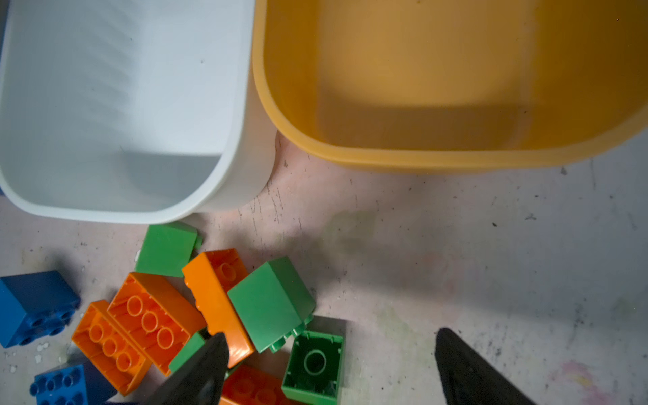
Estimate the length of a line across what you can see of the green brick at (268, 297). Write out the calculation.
True span ≈ 4.0 cm
Edges: (252, 272), (291, 334)
Apparent span = sqrt((291 - 252)^2 + (334 - 272)^2) = 73 px
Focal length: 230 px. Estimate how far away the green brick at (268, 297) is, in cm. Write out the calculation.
Distance = focal length * true span / apparent span = 230 * 4.0 / 73 = 12.6 cm
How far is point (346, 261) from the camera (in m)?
0.16
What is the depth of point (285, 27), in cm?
12.2
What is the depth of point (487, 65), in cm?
14.5
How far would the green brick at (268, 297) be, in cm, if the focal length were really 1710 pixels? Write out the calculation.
Distance = focal length * true span / apparent span = 1710 * 4.0 / 73 = 93.7 cm
